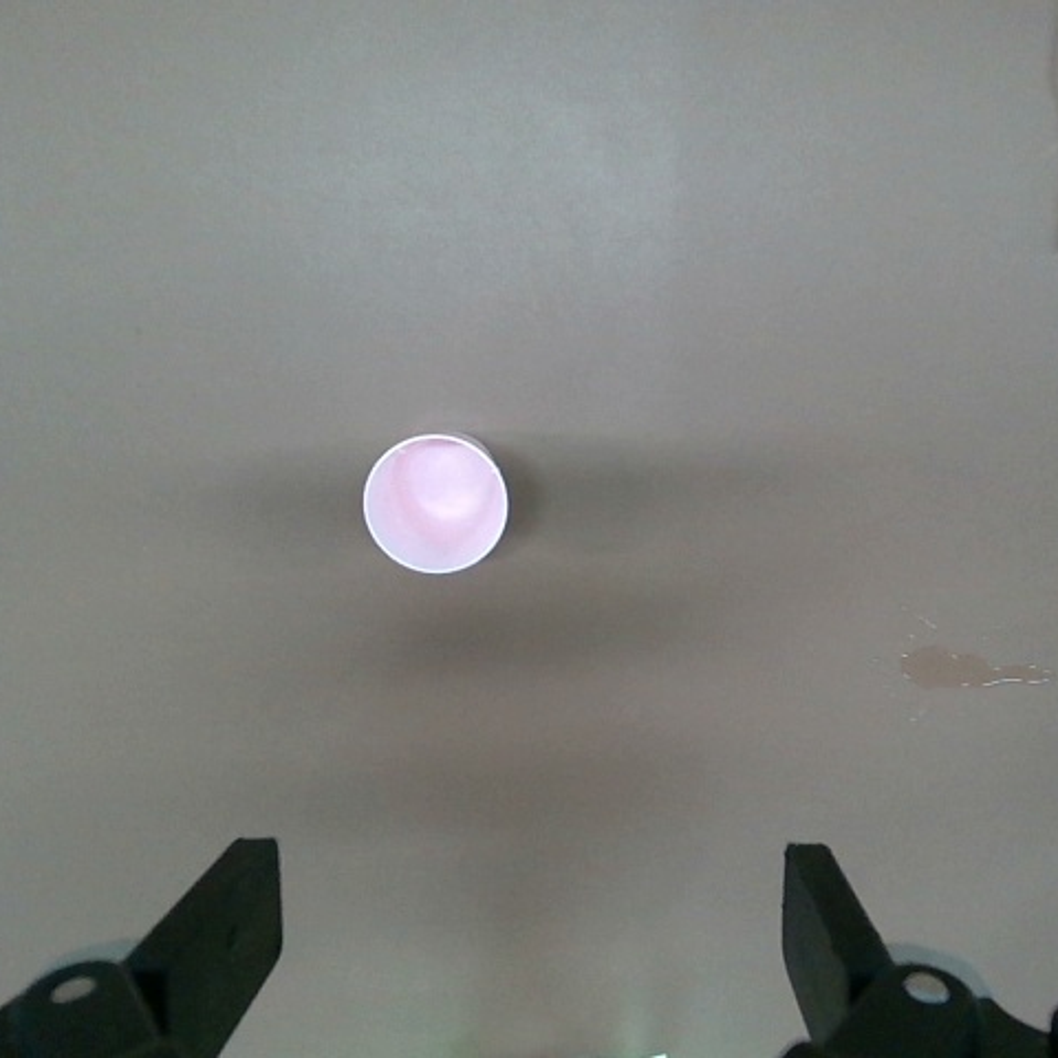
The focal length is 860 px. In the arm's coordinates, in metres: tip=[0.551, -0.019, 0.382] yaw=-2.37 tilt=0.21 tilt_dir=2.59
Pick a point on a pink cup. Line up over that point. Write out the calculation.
Pink cup: pixel (435, 490)
Where the gripper would land: (539, 460)
Offset right in the picture ≈ -0.066 m
Offset up in the picture ≈ -0.016 m
Picture right, in the arm's axes = (cos(yaw), sin(yaw)) = (cos(-2.37), sin(-2.37)) = (-0.717, -0.697)
Picture up, in the arm's axes = (-sin(yaw), cos(yaw)) = (0.697, -0.717)
Move = offset right * picture right + offset up * picture up = -0.066 * (-0.717, -0.697) + (-0.016) * (0.697, -0.717) = (0.036, 0.057) m
Target = tip + move = (0.551, -0.019) + (0.036, 0.057) = (0.587, 0.038) m
Length of the move = sqrt(0.036^2 + 0.057^2) = 0.067 m
Lined up before moving (within 0.02 m)? 0.067 >= 0.02, so no
